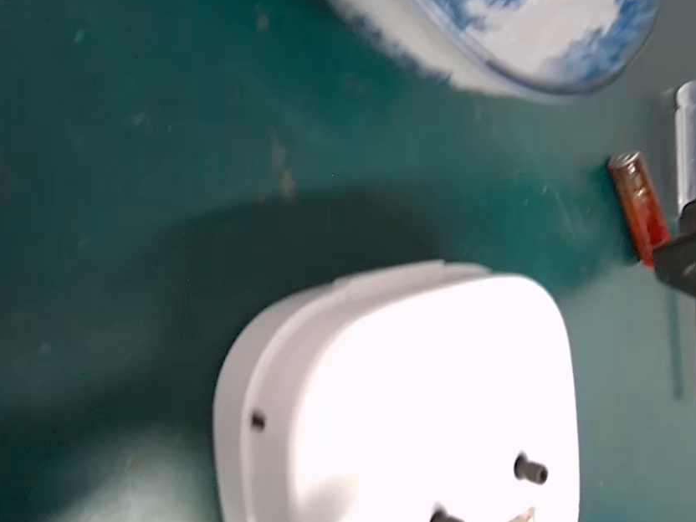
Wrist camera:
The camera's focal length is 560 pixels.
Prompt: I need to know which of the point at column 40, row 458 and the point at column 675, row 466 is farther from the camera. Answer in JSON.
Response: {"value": "point at column 675, row 466"}

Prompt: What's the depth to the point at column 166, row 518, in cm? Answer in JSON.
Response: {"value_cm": 12.4}

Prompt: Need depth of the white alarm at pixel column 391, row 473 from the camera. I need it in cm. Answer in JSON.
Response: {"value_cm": 11.5}

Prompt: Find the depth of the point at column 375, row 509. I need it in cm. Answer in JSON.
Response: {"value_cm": 11.2}

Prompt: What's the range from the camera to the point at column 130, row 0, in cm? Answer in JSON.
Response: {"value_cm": 12.4}

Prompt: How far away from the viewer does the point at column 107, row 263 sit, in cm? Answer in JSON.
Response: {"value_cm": 12.0}

